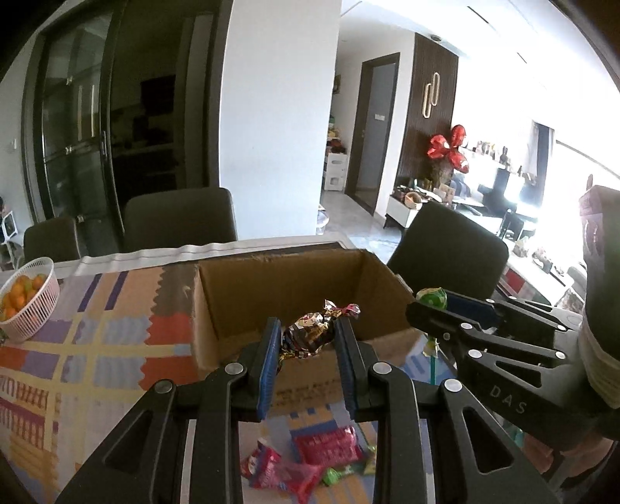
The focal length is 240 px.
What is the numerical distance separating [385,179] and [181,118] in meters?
2.160

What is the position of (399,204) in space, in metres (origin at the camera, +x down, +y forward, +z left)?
(-0.593, 2.227, -0.929)

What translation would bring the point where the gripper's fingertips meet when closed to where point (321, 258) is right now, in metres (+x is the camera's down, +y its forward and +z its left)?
(-0.041, 0.180, -0.019)

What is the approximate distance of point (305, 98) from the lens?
1055 mm

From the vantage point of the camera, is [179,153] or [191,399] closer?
[191,399]

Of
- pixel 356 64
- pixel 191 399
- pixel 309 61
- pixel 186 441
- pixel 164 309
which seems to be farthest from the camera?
pixel 356 64

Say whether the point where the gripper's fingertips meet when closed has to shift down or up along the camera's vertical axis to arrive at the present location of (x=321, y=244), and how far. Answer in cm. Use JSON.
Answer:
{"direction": "up", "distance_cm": 8.8}

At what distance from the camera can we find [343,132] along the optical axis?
10.801 ft

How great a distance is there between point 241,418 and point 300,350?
0.171 feet

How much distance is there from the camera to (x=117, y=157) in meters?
2.222

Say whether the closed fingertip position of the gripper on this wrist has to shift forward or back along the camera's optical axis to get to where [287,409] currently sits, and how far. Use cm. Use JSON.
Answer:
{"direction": "forward", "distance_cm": 11.9}

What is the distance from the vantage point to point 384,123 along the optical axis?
2.695 m

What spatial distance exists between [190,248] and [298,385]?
0.489 metres

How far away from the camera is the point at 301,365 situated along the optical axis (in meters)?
0.182

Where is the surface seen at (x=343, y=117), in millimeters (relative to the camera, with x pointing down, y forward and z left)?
(-2301, 3224, -567)

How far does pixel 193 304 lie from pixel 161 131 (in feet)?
11.068

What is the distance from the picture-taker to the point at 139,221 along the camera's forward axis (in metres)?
0.592

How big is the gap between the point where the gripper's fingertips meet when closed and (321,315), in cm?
1.4

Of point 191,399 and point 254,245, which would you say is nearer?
point 191,399

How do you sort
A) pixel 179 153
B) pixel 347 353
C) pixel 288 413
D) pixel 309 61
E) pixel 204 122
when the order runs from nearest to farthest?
pixel 347 353 < pixel 288 413 < pixel 309 61 < pixel 204 122 < pixel 179 153

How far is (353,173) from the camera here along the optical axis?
3392mm

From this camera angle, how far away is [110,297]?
381mm

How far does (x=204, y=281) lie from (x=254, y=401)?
0.238 metres

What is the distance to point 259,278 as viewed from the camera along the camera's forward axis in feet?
0.982

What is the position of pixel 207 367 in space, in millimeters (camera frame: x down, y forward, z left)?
(82, 163, 78)

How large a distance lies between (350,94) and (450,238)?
332.6cm

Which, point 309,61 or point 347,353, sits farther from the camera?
point 309,61
